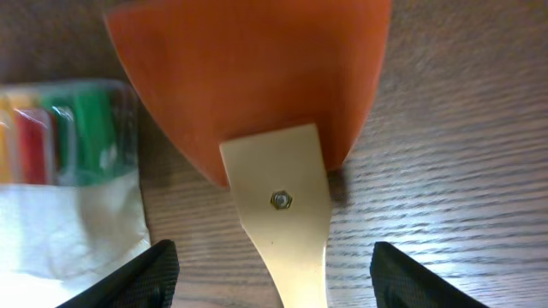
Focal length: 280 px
In the wrist-mounted camera's frame, is an up or a down shift needed to point at the orange scraper near x=253, y=71?
up
Depth of the orange scraper near x=253, y=71 from the viewer?
~0.104 metres
